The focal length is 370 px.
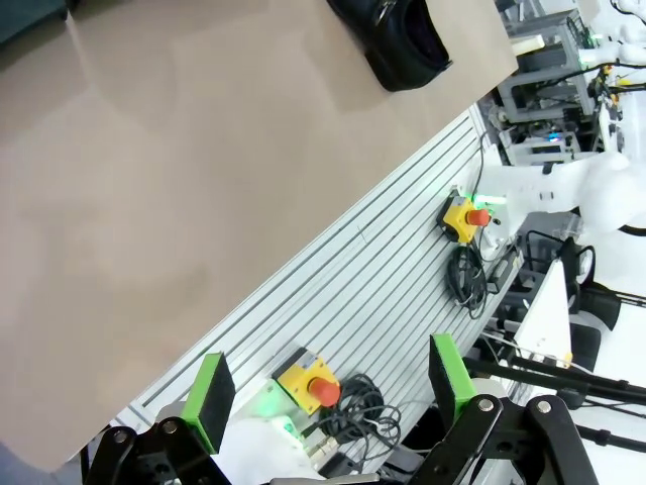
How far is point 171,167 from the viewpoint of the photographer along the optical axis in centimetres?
33.4

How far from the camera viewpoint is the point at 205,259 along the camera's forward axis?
364 millimetres

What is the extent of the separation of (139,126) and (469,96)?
0.584 meters

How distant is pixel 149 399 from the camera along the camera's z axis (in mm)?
462

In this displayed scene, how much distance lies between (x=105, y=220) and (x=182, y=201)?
80mm

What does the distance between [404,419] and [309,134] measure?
2.266ft

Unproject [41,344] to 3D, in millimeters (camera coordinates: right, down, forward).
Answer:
(-268, 90, 265)

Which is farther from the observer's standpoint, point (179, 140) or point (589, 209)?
point (589, 209)

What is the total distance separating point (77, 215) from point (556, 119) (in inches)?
109.29

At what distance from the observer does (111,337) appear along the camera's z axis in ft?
1.013

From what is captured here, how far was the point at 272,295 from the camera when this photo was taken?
0.571 metres

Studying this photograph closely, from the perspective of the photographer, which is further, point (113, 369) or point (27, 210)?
point (113, 369)

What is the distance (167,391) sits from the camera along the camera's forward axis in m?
0.477

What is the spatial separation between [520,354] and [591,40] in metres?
2.566

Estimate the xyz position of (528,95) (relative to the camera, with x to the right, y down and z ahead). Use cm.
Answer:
(146.6, -110.1, 220.3)

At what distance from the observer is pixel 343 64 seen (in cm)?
44.7

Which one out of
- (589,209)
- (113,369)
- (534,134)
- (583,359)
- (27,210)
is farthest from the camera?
(534,134)

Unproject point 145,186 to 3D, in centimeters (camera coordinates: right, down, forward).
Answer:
(-17.2, -6.0, 32.1)

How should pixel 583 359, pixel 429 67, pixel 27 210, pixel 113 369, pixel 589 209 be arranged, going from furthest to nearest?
1. pixel 583 359
2. pixel 589 209
3. pixel 429 67
4. pixel 113 369
5. pixel 27 210

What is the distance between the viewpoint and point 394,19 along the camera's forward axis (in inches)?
15.55

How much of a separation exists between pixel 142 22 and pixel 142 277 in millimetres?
262

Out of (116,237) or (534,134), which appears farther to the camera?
(534,134)

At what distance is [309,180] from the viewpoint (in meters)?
0.431
